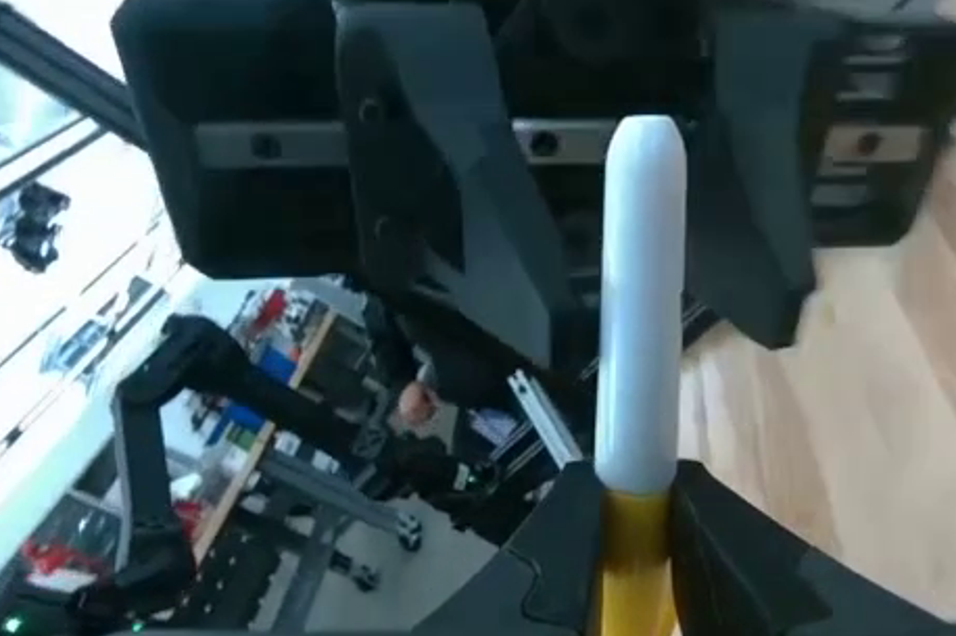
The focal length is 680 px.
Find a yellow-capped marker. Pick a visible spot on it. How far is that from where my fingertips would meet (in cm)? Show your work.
Where the fingertips would meet: pixel (632, 484), depth ≈ 10.9 cm
Yellow-capped marker: pixel (646, 153), depth ≈ 9.0 cm
Ahead = object depth - fingertip depth = 9.0 - 10.9 = -1.9 cm
Right of the fingertips ≈ 0.0 cm
Down from the fingertips ≈ -4.7 cm
Straight-line distance = √(ahead² + right² + down²) = √((-1.9)² + 0.0² + (-4.7)²) = 5.1 cm
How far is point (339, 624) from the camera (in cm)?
366.6
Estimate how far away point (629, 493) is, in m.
0.09
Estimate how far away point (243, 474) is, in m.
3.18
